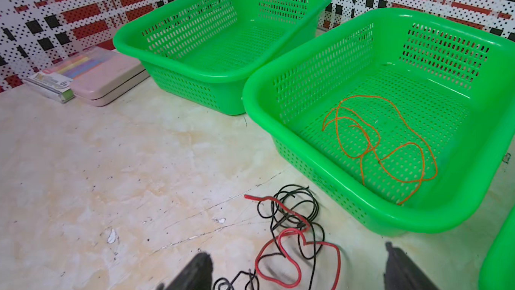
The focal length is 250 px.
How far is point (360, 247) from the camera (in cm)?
27.4
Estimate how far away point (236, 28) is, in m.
0.629
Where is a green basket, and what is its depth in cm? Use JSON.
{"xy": [458, 77], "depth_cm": 43.9}
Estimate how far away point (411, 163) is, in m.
0.346
